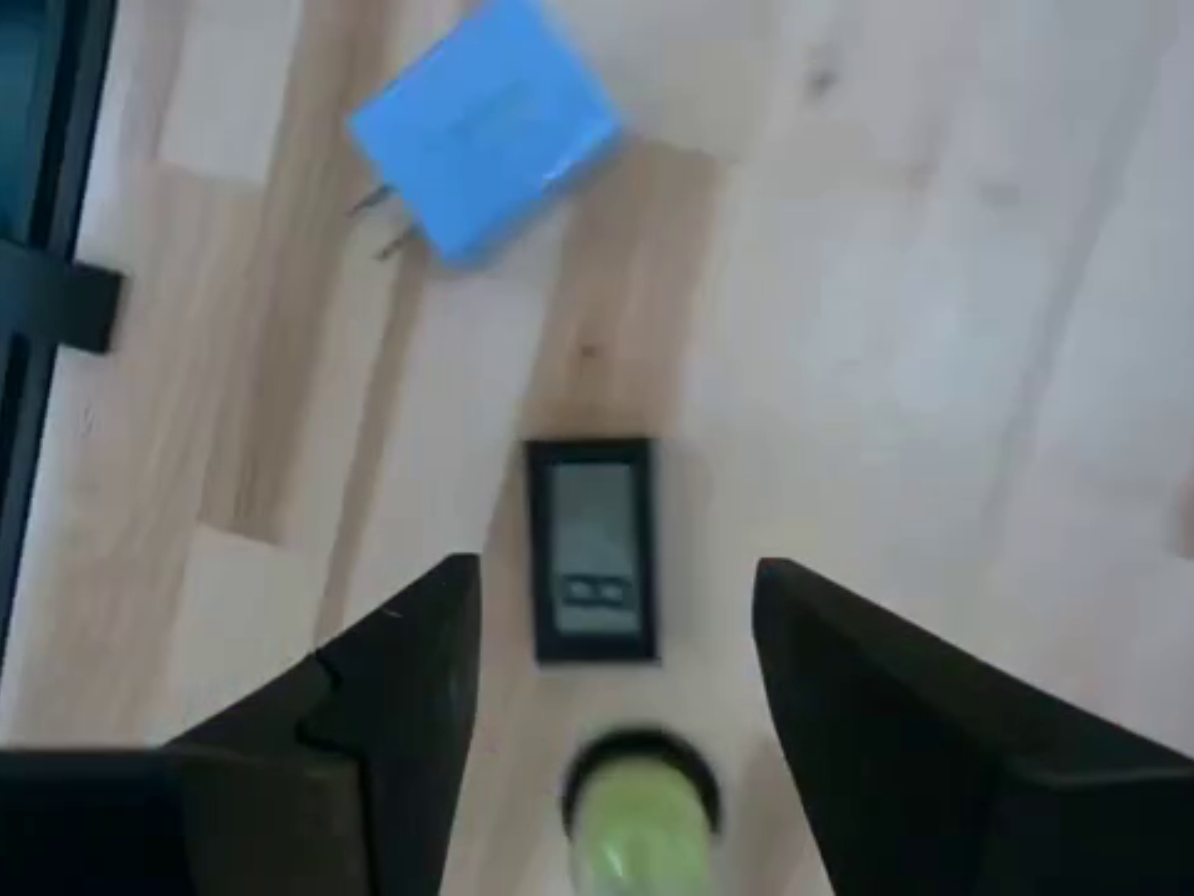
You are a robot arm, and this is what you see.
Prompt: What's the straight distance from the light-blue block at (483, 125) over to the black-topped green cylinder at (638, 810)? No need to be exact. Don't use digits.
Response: Eighteen centimetres.

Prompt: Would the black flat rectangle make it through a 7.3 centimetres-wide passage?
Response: Yes.

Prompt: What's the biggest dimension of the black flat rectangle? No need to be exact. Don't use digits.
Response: Six centimetres.

